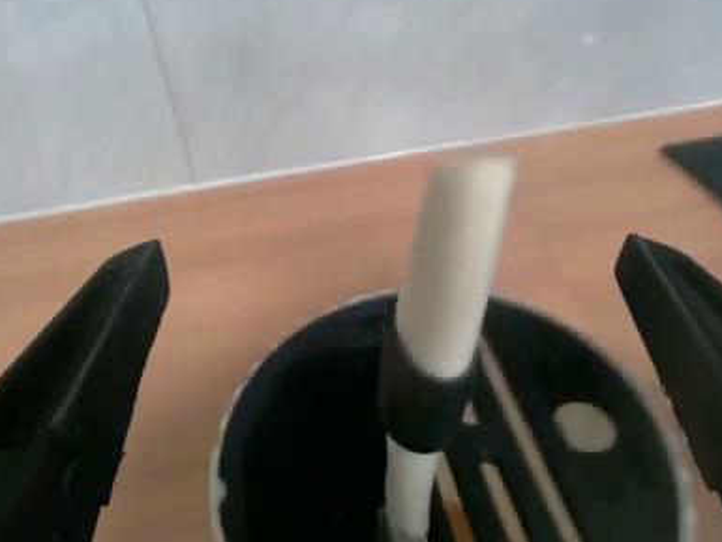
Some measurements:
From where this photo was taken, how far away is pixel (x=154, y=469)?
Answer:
15.6 in
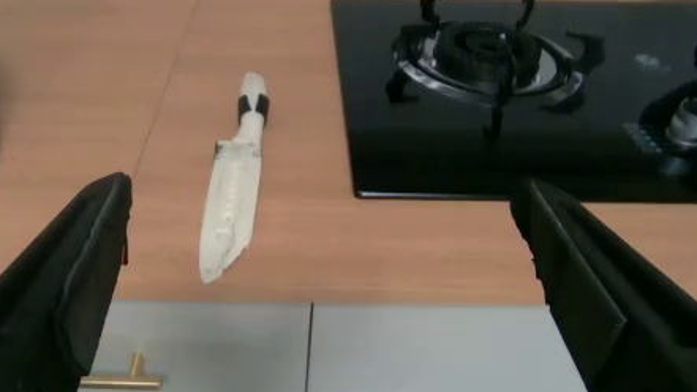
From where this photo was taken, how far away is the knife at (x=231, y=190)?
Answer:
16.0 in
